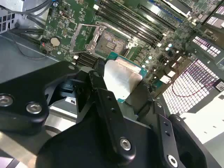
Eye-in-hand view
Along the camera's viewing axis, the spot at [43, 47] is 31.8 centimeters out.
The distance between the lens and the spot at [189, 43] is 29.9 centimeters.
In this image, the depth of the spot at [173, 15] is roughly 23.9 centimeters.
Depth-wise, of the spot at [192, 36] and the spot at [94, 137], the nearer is the spot at [94, 137].
